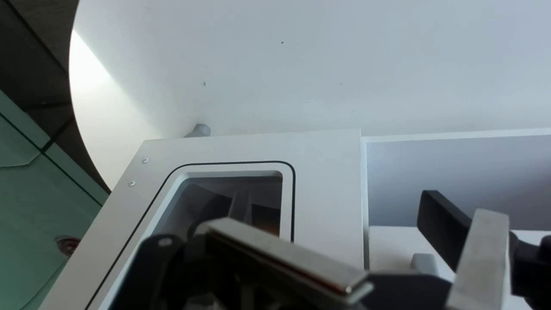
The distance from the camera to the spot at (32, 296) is 1.7 m.
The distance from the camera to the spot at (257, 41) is 0.3 m.
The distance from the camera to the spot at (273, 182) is 0.3 m.
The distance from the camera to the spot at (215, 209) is 0.4 m.
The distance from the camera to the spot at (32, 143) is 1.3 m.
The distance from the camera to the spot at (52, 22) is 1.3 m.
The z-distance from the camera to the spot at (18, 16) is 1.3 m.
